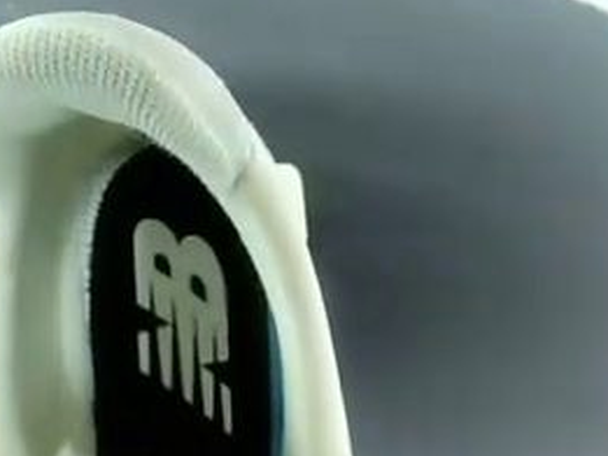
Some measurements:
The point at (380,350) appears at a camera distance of 17.5 cm.
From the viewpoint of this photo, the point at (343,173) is 18.1 cm away.
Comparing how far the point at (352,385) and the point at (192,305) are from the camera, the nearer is the point at (192,305).
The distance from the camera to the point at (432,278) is 18.1 cm.
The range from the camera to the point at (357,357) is 17.4 cm.
